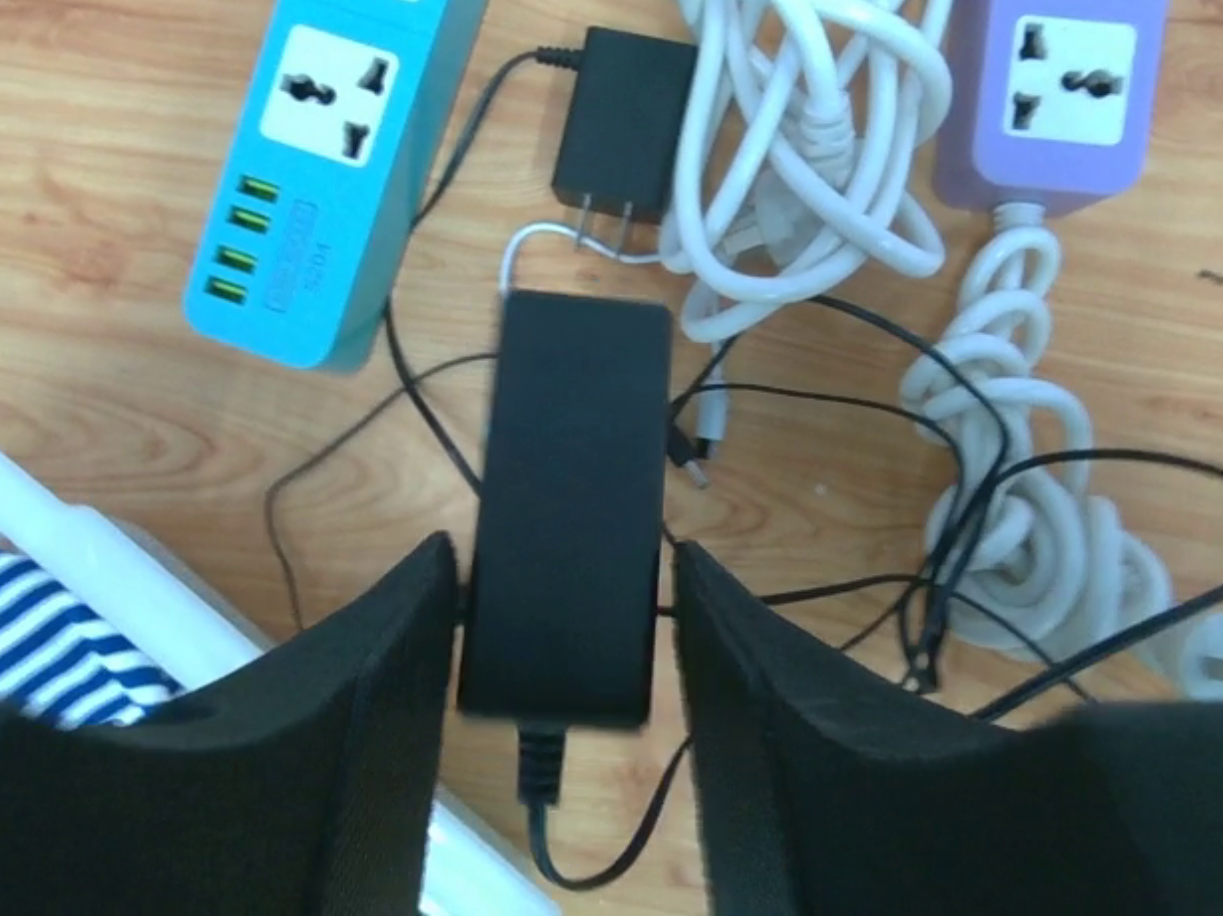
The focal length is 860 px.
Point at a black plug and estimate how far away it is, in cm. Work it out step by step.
Position in the image: (612, 174)
Endpoints: (605, 214), (641, 37)
Apparent size = √((641 − 605)² + (214 − 37)²) = 181 px
True size ≈ 5.1 cm
Depth = focal length × true size / apparent size = 860 × 5.1 / 181 = 24.2 cm
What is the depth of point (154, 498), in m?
0.289
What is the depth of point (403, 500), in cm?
28.7
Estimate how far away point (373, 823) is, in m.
0.078
